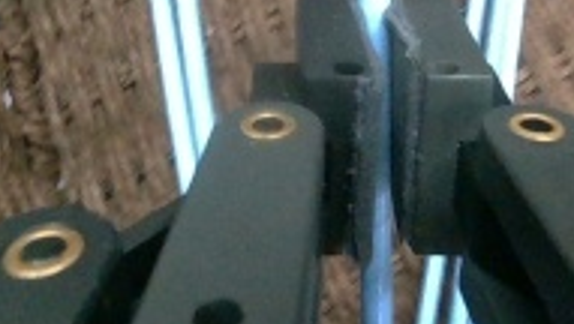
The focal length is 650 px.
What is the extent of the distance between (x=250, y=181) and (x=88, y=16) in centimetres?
13.7

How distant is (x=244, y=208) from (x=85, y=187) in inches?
5.02

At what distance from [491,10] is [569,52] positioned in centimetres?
2.4

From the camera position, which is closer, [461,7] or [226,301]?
[226,301]

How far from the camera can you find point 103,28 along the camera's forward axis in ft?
0.61

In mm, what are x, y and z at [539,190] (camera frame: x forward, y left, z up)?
(68, -27, -3)

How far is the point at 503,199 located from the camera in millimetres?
73

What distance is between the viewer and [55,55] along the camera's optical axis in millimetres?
188

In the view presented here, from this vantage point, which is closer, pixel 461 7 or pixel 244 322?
pixel 244 322

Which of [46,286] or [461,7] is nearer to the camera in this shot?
[46,286]

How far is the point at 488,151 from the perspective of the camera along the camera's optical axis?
0.08 meters

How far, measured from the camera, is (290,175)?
7.2 cm

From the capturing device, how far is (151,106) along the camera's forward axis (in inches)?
7.25

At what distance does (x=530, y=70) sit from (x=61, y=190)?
134 mm

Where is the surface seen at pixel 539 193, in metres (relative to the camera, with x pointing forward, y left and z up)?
(0.067, -0.026, -0.003)

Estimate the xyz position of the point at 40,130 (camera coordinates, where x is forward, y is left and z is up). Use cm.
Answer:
(18.5, 6.8, 0.9)

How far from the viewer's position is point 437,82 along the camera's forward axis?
0.275 feet

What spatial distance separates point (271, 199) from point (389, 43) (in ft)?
0.15

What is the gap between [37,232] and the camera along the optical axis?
0.07 meters

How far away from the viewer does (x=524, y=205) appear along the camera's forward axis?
0.222 feet

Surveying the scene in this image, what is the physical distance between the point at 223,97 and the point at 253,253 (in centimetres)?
12.4
